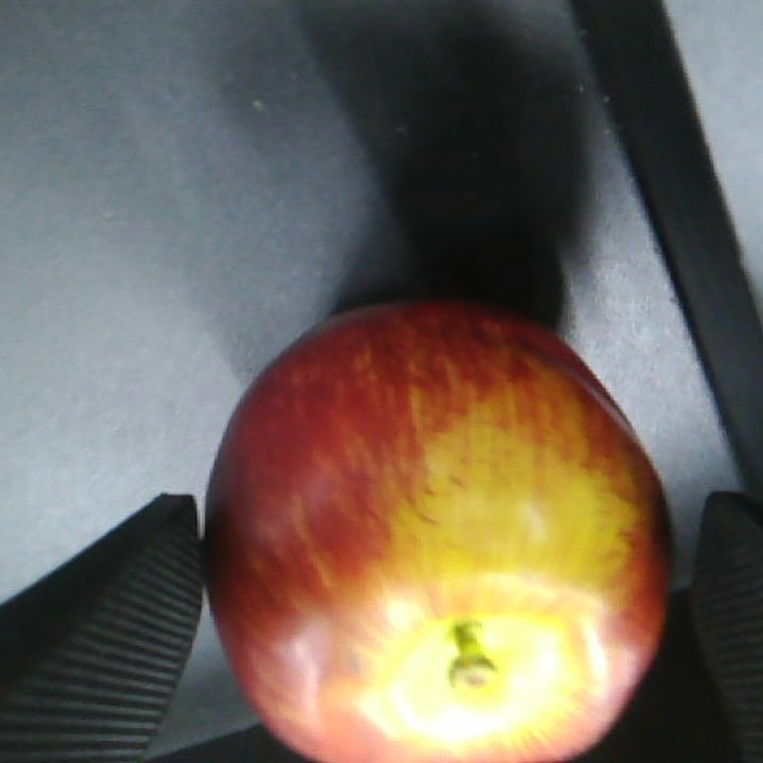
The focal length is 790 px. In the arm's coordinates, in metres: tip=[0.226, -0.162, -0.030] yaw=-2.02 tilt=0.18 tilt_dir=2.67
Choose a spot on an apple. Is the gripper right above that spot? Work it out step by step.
Apple: at (439, 560)
Spot straight below the gripper: (446, 557)
Error right in the picture ~ -0.002 m
Error up in the picture ~ 0.013 m
Picture right, in the arm's axes = (cos(yaw), sin(yaw)) = (cos(-2.02), sin(-2.02)) = (-0.434, -0.901)
Picture up, in the arm's axes = (-sin(yaw), cos(yaw)) = (0.901, -0.434)
Move = error right * picture right + error up * picture up = -0.002 * (-0.434, -0.901) + 0.013 * (0.901, -0.434) = (0.013, -0.004) m
Goal = tip + move = (0.226, -0.162) + (0.013, -0.004) = (0.239, -0.166) m
Distance to move = sqrt(0.013**2 + (-0.004)**2) = 0.014 m
Lined up (within 0.02 m)? 0.014 < 0.02, so yes
